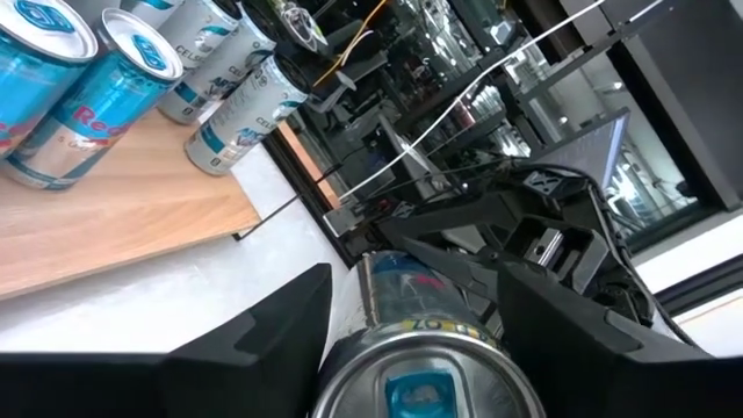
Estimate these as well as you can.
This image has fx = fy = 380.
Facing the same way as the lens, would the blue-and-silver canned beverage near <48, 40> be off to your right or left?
left
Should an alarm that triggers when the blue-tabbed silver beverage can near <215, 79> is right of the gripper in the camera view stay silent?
yes
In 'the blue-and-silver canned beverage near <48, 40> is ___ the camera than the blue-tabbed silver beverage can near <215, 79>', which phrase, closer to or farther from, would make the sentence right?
closer to
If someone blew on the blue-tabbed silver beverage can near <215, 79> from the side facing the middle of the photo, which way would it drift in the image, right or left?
left
